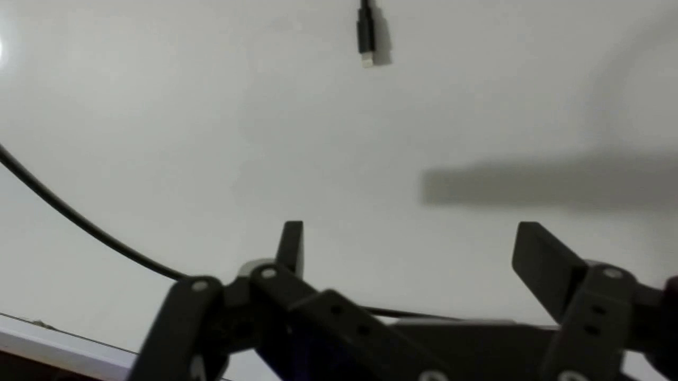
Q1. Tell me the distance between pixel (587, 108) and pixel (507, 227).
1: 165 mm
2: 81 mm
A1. 2

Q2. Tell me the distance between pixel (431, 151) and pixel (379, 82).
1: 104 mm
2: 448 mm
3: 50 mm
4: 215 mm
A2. 3

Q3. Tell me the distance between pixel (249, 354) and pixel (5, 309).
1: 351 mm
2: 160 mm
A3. 2

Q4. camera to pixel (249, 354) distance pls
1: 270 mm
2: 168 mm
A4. 1

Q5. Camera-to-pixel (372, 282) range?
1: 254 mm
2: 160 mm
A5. 1

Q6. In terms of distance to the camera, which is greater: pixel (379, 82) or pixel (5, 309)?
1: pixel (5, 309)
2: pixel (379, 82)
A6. 1

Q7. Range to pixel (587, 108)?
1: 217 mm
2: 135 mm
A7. 1

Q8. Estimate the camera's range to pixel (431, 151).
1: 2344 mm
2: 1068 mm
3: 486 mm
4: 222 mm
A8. 4

